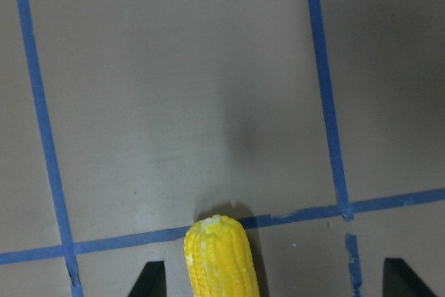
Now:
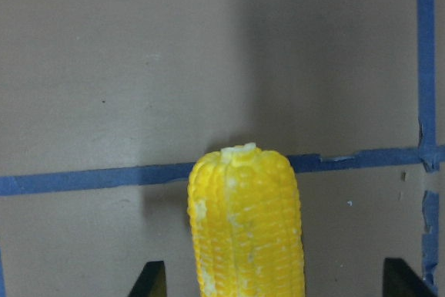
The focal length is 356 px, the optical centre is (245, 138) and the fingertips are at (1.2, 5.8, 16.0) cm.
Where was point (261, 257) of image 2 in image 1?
[224, 287]
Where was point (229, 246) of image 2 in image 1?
[205, 281]
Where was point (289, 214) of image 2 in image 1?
[240, 260]
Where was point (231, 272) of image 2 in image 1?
[208, 296]
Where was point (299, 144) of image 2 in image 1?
[256, 209]
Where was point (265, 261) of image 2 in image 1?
[227, 289]
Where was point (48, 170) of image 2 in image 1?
[106, 236]
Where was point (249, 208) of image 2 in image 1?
[214, 259]
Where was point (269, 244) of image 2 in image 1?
[228, 279]
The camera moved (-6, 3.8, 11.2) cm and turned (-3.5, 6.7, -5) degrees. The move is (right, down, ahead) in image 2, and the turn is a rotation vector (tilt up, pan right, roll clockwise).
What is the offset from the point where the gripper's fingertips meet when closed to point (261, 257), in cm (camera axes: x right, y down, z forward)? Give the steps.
In image 1: (224, 287)
Lens distortion: small
Without the rotation = (224, 287) rotated by (3.5, -6.7, 5) degrees = (171, 260)
Shift in x = 171 - 261 = -90 px
Pixels from centre = 171 - 245 = -74 px
Depth = (focal length * move right - pixels from centre * move ahead) / shift = (356 * (-6) - (-74) * 11.2) / (-90) = (-2136 - (-828.8)) / (-90) = -1307.2 / (-90) = 14.5 cm
Right of the camera = (x - centre x) * depth / focal length = (261 - 245) * 14.5 / 356 = 0.7 cm
Down from the camera = (y - centre y) * depth / focal length = (257 - 138) * 14.5 / 356 = 4.8 cm
From the fingertips = (right, down, depth) - fingertips = (0.7, 4.8, 14.5) - (1.2, 5.8, 16.0) = (-0.5, -1.0, -1.5) cm
Between the fingers? maybe
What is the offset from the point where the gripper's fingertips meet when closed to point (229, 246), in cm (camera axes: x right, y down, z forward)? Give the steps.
In image 1: (205, 281)
Lens distortion: small
Without the rotation = (205, 281) rotated by (3.5, -6.7, 5) degrees = (152, 253)
Shift in x = 152 - 229 = -77 px
Pixels from centre = 152 - 245 = -93 px
Depth = (focal length * move right - pixels from centre * move ahead) / shift = (356 * (-6) - (-93) * 11.2) / (-77) = (-2136 - (-1041.6)) / (-77) = -1094.4 / (-77) = 14.2 cm
Right of the camera = (x - centre x) * depth / focal length = (229 - 245) * 14.2 / 356 = -0.6 cm
Down from the camera = (y - centre y) * depth / focal length = (246 - 138) * 14.2 / 356 = 4.3 cm
From the fingertips = (right, down, depth) - fingertips = (-0.6, 4.3, 14.2) - (1.2, 5.8, 16.0) = (-1.8, -1.5, -1.8) cm
Between the fingers? maybe
